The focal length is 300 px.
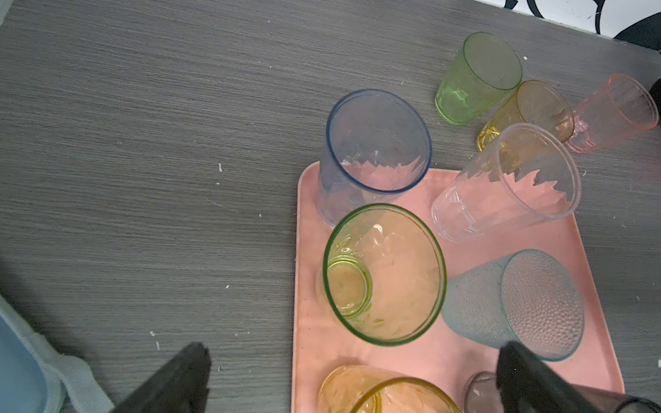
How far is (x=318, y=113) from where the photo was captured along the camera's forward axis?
0.38 metres

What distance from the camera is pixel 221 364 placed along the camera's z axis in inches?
11.31

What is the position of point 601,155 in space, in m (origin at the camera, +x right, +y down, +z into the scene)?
(0.448, -0.079, 0.463)

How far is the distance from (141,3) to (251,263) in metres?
0.34

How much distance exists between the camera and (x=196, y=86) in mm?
363

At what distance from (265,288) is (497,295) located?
0.21 m

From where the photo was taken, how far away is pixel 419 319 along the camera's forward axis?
7.69 inches

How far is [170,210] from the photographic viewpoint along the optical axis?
1.043 ft

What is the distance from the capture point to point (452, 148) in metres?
0.41

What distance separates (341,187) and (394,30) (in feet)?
1.15

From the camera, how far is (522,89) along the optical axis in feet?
1.15

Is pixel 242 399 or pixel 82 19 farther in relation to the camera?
pixel 82 19

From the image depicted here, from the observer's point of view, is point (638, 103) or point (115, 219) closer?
point (115, 219)

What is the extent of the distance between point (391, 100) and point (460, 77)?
18.2 cm

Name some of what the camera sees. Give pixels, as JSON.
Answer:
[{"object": "tall yellow-green glass", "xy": [384, 272]}]

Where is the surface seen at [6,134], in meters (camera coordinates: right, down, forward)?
(-0.311, -0.066, 0.311)

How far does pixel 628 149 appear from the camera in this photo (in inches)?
18.93

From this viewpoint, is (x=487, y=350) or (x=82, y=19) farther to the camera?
(x=82, y=19)
